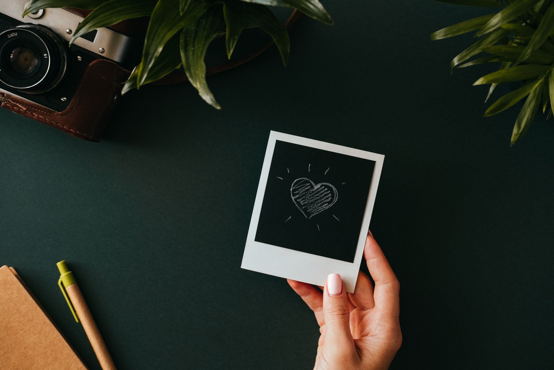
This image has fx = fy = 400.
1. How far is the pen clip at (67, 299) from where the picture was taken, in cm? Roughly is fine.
32 cm
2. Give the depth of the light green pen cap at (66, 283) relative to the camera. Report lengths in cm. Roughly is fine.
32 cm
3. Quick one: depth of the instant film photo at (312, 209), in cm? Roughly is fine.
31 cm
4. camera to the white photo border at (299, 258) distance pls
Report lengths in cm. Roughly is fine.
31 cm
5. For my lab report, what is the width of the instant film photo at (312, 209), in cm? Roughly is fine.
9 cm
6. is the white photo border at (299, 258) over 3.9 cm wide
yes
